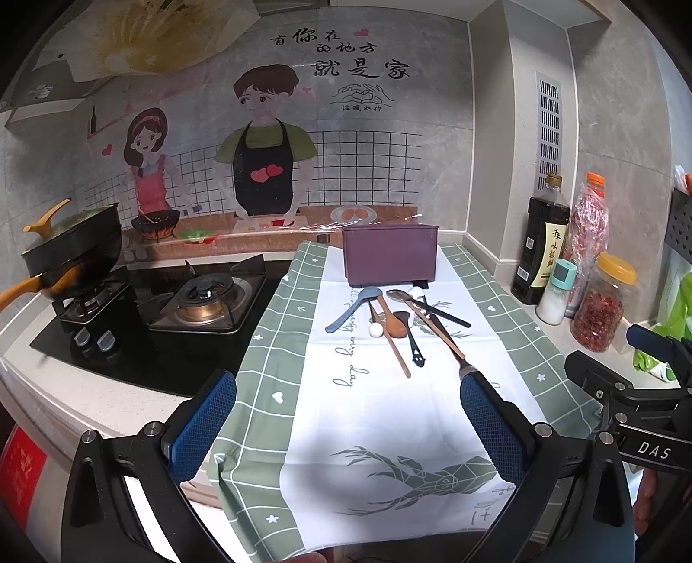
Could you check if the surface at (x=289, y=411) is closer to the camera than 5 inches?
no
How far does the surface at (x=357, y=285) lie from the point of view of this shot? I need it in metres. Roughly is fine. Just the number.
0.52
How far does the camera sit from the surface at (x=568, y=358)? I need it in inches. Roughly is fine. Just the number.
5
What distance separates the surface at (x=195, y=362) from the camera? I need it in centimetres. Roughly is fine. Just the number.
33
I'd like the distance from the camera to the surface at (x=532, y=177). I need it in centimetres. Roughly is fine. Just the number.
41
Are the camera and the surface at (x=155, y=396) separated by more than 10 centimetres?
yes
